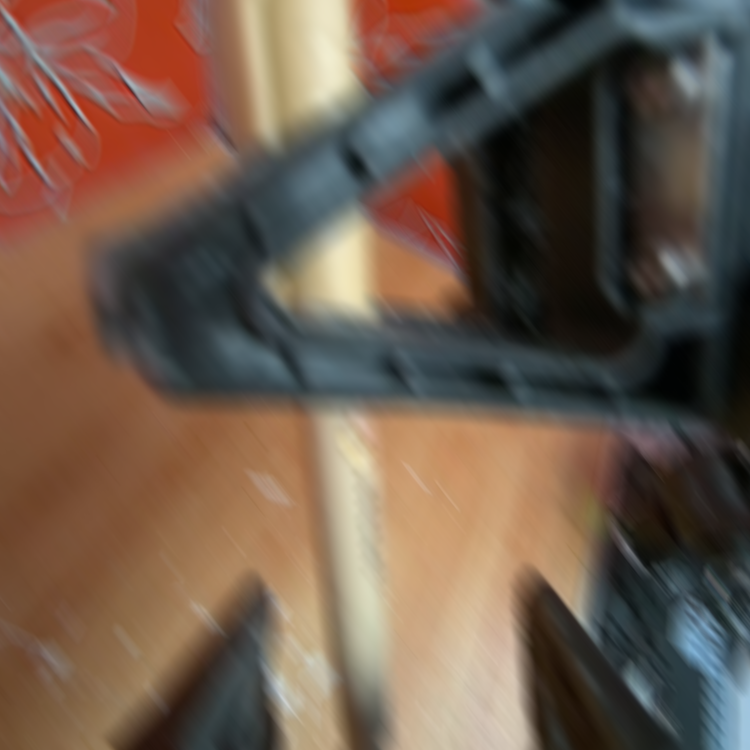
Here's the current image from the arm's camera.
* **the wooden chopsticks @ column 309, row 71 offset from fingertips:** Left by 1 cm; up by 9 cm; back by 0 cm
